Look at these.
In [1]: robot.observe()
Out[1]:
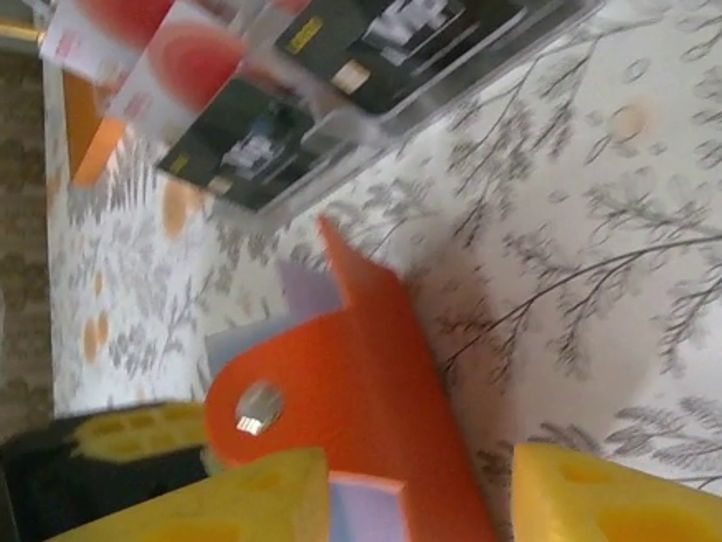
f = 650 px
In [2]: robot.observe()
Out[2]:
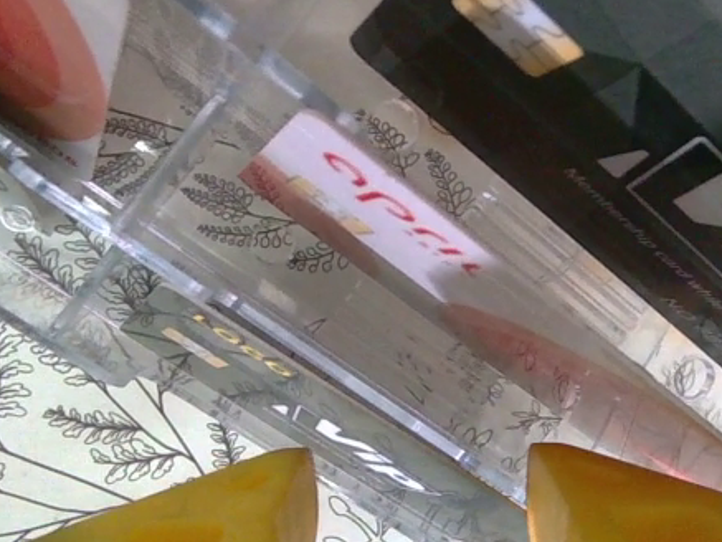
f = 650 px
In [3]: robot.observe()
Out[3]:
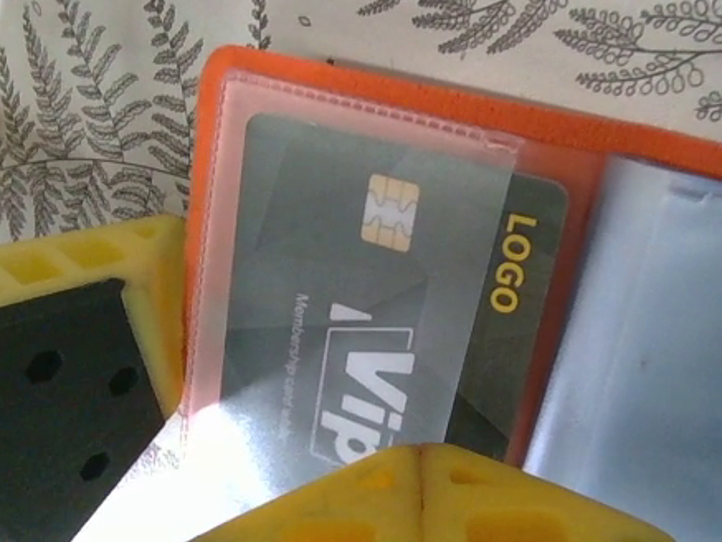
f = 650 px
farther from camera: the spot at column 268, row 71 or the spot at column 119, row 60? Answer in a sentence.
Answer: For the spot at column 268, row 71 versus the spot at column 119, row 60, the deeper object is the spot at column 119, row 60.
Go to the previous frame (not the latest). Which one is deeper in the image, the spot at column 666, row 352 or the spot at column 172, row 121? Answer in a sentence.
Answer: Between the spot at column 172, row 121 and the spot at column 666, row 352, the more distant from the lens is the spot at column 666, row 352.
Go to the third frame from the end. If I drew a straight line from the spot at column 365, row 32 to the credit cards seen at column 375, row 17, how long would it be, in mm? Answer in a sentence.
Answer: The Euclidean distance from the spot at column 365, row 32 to the credit cards seen at column 375, row 17 measures 7 mm.
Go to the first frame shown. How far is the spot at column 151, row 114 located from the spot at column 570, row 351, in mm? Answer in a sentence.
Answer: In the real scene, the spot at column 151, row 114 and the spot at column 570, row 351 are separated by 198 mm, point to point.
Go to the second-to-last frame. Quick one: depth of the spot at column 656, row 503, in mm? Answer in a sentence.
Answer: The camera sees the spot at column 656, row 503 at a depth of 71 mm.
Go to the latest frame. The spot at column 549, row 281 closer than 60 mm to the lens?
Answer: Nope.
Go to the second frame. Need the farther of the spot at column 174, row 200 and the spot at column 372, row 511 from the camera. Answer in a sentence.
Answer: Between the spot at column 174, row 200 and the spot at column 372, row 511, the greater distance from the camera belongs to the spot at column 372, row 511.
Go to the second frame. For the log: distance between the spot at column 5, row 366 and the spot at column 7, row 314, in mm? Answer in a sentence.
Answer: Between the spot at column 5, row 366 and the spot at column 7, row 314, the distance is 10 mm.
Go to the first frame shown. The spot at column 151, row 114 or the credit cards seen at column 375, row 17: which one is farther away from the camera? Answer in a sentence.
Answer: Out of the spot at column 151, row 114 and the credit cards seen at column 375, row 17, the one further from the camera is the spot at column 151, row 114.
